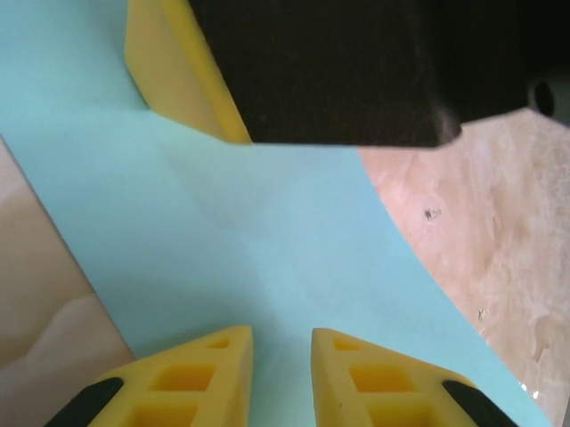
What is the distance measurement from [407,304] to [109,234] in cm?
12.2

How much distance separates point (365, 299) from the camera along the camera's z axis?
0.13 metres

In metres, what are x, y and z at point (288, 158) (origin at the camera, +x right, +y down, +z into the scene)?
(0.003, -0.019, 0.115)

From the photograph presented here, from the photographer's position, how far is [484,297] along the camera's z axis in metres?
0.20

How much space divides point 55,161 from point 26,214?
1.3 cm

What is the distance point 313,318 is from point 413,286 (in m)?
0.06

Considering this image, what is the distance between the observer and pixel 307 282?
116 millimetres

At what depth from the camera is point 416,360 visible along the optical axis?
7.2cm

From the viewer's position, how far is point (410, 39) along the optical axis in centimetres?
4.3

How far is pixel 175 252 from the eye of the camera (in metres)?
0.09

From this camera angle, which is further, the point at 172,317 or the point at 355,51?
the point at 172,317

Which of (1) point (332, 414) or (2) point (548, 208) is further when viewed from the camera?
(2) point (548, 208)

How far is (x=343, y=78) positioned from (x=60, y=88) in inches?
2.53

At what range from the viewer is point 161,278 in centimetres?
8.6

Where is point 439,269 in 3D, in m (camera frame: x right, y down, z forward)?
(0.078, 0.026, 0.169)

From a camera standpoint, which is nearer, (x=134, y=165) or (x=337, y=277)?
(x=134, y=165)

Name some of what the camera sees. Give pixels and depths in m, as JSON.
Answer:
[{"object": "paper", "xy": [268, 241], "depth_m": 0.108}, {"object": "table", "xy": [499, 205], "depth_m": 0.222}]

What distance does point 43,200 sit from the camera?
7.2cm
